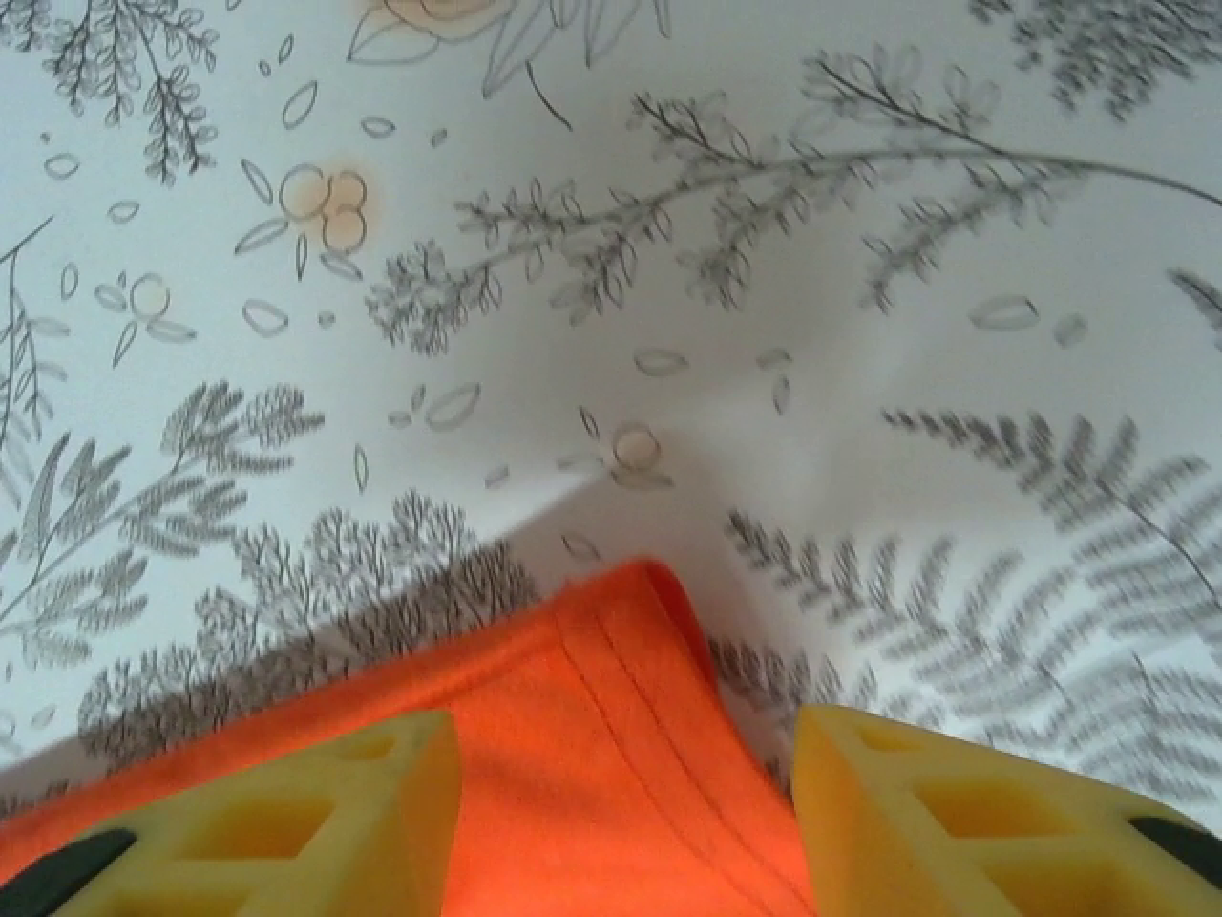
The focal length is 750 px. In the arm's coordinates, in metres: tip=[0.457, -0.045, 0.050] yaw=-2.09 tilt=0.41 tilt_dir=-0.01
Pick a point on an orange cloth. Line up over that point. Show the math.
Orange cloth: pixel (617, 797)
Going straight down, the gripper lands at: (655, 673)
Error right in the image: about -0.007 m
Error up in the image: about -0.022 m
Image right, in the arm's axes = (cos(yaw), sin(yaw)) = (cos(-2.09), sin(-2.09)) = (-0.496, -0.868)
Image up, in the arm's axes = (-sin(yaw), cos(yaw)) = (0.868, -0.496)
Move = error right * image right + error up * image up = -0.007 * (-0.496, -0.868) + (-0.022) * (0.868, -0.496) = (-0.016, 0.017) m
Goal = tip + move = (0.457, -0.045) + (-0.016, 0.017) = (0.441, -0.028) m
Length of the move = sqrt((-0.016)^2 + 0.017^2) = 0.023 m
Lined up already (within 0.02 m)? 0.023 >= 0.02, so no
